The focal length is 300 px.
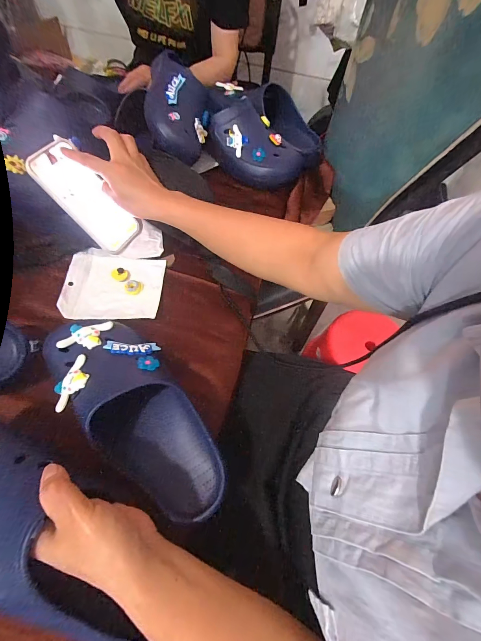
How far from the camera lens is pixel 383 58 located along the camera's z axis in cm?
48.1

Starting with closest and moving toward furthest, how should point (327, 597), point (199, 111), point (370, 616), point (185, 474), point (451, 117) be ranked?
1. point (370, 616)
2. point (327, 597)
3. point (185, 474)
4. point (451, 117)
5. point (199, 111)

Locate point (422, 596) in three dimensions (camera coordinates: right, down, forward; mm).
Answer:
(98, 149, 161)

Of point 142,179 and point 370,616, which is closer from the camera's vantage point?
point 370,616

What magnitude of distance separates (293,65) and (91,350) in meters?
1.611

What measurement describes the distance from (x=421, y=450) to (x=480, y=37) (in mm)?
456

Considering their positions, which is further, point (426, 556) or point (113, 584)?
point (113, 584)

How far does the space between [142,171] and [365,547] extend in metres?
0.487

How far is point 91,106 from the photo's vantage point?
58.3 centimetres

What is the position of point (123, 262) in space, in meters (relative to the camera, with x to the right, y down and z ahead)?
(-0.195, -0.096, 0.495)

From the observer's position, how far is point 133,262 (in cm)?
49.7

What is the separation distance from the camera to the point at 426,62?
41.0cm

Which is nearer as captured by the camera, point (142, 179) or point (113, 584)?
point (113, 584)

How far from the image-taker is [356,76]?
0.555 meters

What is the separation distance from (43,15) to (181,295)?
1831mm

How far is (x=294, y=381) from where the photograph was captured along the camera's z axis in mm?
450

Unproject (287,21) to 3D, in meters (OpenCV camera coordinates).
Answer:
(0.193, -1.240, 1.232)

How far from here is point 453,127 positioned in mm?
386

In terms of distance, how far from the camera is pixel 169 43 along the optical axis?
84.9cm

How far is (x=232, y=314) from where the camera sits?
1.542 feet

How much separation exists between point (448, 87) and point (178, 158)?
425mm

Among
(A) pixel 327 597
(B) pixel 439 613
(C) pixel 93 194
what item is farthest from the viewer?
(C) pixel 93 194

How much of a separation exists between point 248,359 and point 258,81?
133.5 centimetres
